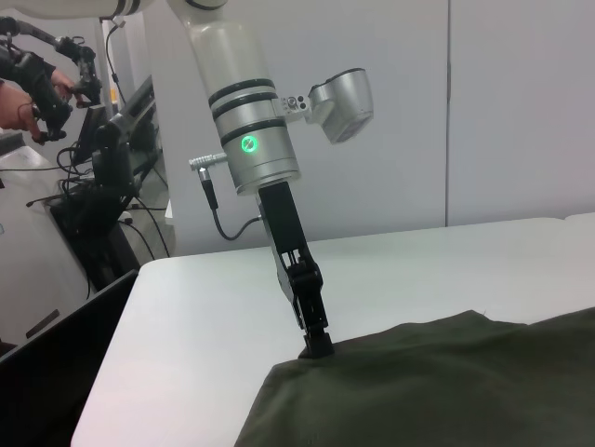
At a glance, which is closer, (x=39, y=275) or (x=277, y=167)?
(x=277, y=167)

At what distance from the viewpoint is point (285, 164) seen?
444 mm

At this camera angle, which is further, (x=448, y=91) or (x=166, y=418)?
(x=448, y=91)

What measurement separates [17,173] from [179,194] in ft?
3.243

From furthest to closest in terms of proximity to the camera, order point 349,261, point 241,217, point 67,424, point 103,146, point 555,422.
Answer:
point 103,146 → point 241,217 → point 349,261 → point 67,424 → point 555,422

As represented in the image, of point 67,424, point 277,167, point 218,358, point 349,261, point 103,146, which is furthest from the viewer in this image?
point 103,146

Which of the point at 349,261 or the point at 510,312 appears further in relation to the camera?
the point at 349,261

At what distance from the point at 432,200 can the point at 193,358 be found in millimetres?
465

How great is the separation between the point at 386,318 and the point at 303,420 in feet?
0.592

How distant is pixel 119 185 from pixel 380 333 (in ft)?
3.406

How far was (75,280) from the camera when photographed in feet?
5.238

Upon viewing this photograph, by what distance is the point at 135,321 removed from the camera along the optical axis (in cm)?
58.7

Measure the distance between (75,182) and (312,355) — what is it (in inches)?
47.70

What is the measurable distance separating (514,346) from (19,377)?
18.21 inches

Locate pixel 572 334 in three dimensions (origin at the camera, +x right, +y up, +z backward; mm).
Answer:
(228, -92, -482)

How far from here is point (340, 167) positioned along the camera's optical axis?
0.804 m

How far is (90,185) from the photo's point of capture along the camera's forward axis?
1.412 meters

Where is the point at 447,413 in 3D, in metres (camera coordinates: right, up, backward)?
(0.101, -0.131, -0.398)

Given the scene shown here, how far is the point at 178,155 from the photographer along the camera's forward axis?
774 millimetres

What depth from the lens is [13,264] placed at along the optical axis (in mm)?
1555

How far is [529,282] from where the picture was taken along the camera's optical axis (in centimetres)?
61.3

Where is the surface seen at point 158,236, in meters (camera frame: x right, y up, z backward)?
(-0.463, -0.033, -1.814)

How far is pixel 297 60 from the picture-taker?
0.750 meters
